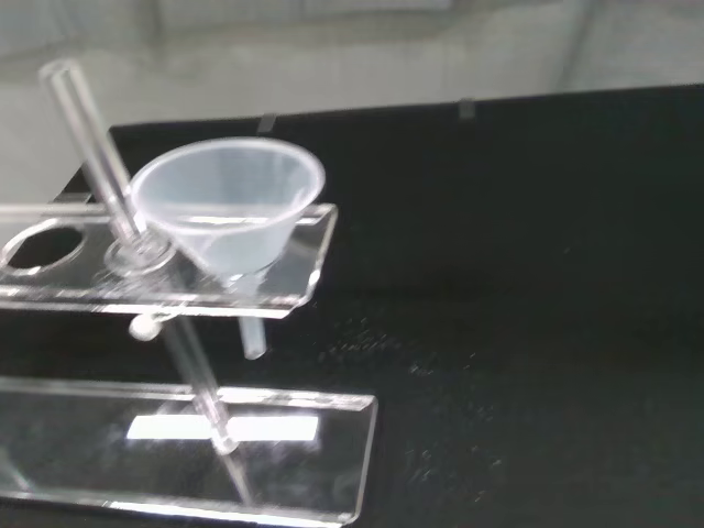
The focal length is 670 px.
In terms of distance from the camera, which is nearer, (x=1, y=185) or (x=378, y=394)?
(x=378, y=394)

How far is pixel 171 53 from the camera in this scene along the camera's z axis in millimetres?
1166

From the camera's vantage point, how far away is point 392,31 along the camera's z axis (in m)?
1.124

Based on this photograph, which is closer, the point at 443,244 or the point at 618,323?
the point at 618,323

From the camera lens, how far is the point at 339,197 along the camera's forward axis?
69.8 centimetres

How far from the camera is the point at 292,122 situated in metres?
0.836

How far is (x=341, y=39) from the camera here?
113.5 centimetres

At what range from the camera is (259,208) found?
0.339m

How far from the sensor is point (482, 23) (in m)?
1.121

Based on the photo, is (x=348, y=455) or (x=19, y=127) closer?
(x=348, y=455)

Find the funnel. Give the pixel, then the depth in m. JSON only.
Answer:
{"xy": [232, 215], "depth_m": 0.339}

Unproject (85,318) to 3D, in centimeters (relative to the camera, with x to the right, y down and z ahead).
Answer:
(-23.9, 4.7, 60.0)

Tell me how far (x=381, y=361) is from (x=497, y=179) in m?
0.266

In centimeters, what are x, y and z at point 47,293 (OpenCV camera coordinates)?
(-15.2, 1.4, 33.5)

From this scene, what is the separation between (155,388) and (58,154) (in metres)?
0.995

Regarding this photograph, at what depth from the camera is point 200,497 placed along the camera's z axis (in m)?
0.443

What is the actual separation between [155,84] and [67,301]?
3.196ft

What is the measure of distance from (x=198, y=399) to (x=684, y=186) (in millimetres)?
488
